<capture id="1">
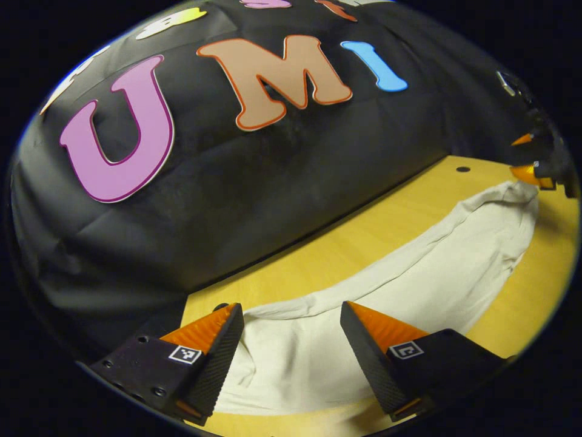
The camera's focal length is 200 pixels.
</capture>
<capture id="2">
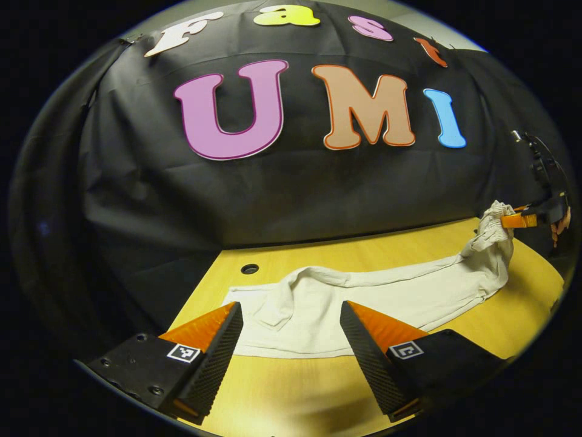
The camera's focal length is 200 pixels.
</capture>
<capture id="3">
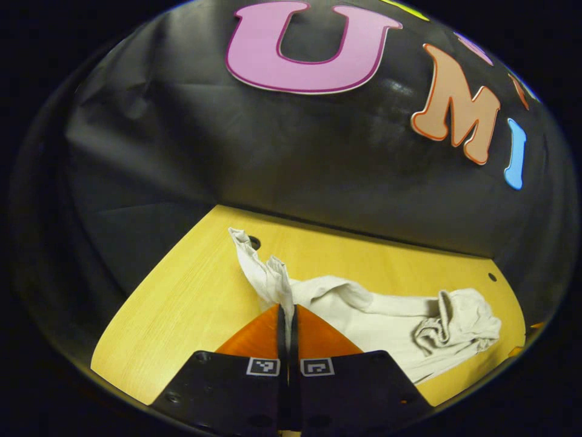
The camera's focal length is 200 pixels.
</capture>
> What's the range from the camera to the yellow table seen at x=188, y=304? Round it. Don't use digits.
Nine inches.
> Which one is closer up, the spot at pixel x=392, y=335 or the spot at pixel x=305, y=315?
The spot at pixel x=305, y=315.
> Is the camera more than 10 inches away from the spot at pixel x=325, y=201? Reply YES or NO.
YES.
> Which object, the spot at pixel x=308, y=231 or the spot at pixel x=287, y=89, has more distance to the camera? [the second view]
The spot at pixel x=308, y=231.
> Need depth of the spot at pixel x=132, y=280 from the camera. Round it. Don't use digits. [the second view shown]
Twenty inches.
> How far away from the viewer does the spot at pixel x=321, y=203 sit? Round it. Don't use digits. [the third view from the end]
Eighteen inches.
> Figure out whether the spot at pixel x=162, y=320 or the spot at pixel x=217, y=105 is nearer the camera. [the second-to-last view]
The spot at pixel x=217, y=105.
